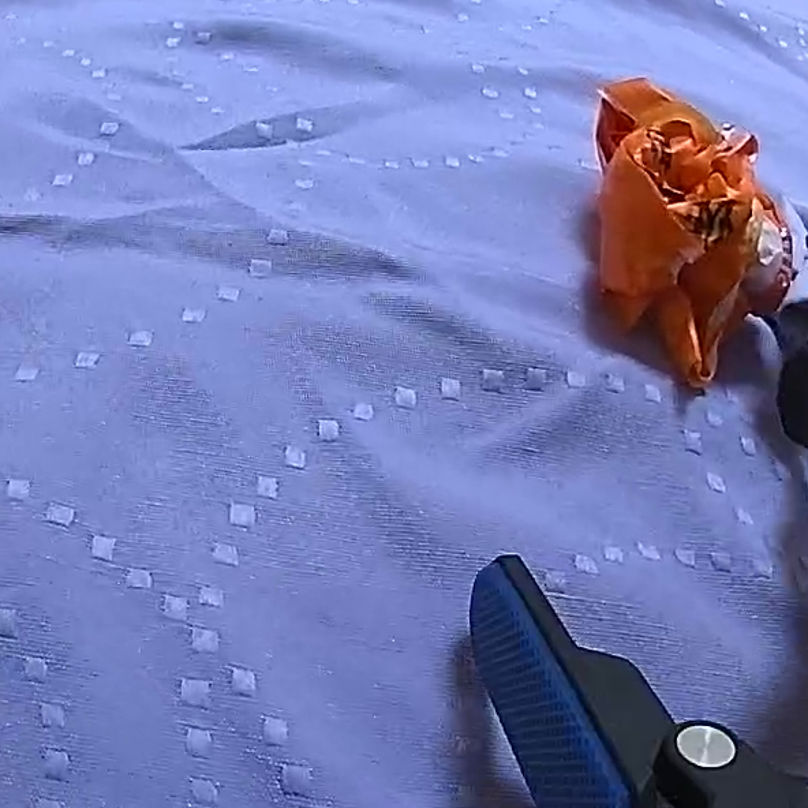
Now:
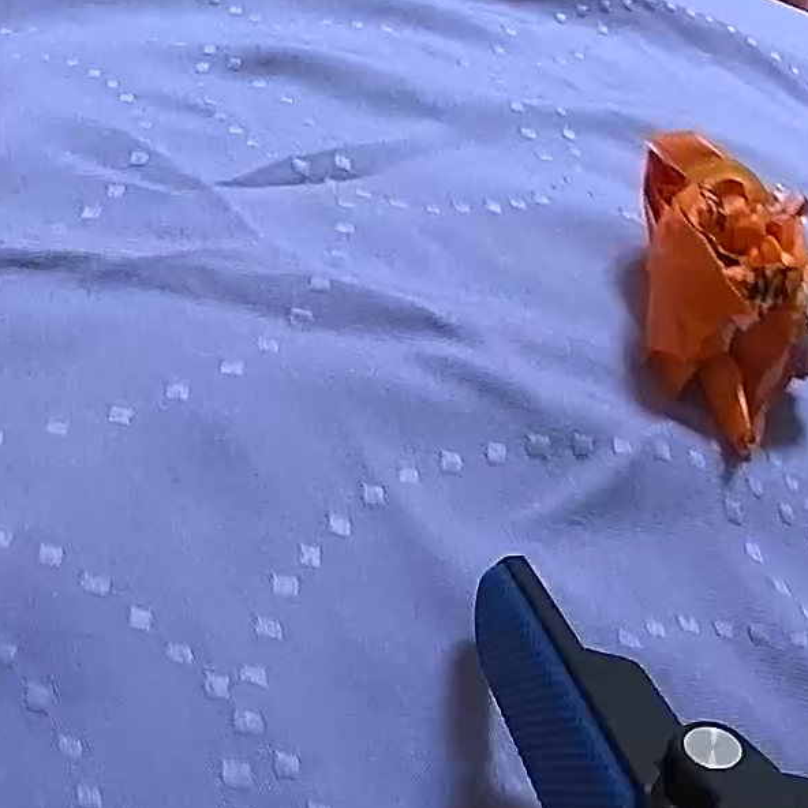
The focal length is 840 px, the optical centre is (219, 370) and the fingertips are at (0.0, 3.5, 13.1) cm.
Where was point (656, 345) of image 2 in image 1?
[609, 283]
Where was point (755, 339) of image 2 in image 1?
[704, 272]
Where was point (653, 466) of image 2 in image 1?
[607, 398]
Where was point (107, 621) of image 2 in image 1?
[70, 549]
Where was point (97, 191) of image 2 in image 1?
[68, 160]
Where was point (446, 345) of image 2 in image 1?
[400, 287]
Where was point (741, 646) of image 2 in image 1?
[703, 573]
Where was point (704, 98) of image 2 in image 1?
[668, 56]
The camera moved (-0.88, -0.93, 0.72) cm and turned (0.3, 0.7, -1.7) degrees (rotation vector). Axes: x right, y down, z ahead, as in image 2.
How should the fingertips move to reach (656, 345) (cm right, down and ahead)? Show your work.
In image 1: (609, 283)
Lens distortion: too large to triangulate
Depth ≈ 14.8 cm
Right of the camera ≈ 8.5 cm
Down from the camera ≈ -0.5 cm
Offset = (right, down, depth) - fingertips = (8.5, -0.5, 14.8) - (0.0, 3.5, 13.1) = (8.5, -4.0, 1.7) cm
Between the fingers? no
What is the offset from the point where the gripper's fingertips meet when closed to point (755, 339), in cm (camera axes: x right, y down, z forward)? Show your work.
In image 1: (704, 272)
Lens distortion: too large to triangulate
Depth ≈ 13.3 cm
Right of the camera ≈ 10.0 cm
Down from the camera ≈ -0.6 cm
Offset = (right, down, depth) - fingertips = (10.0, -0.6, 13.3) - (0.0, 3.5, 13.1) = (10.0, -4.1, 0.2) cm
Between the fingers? no
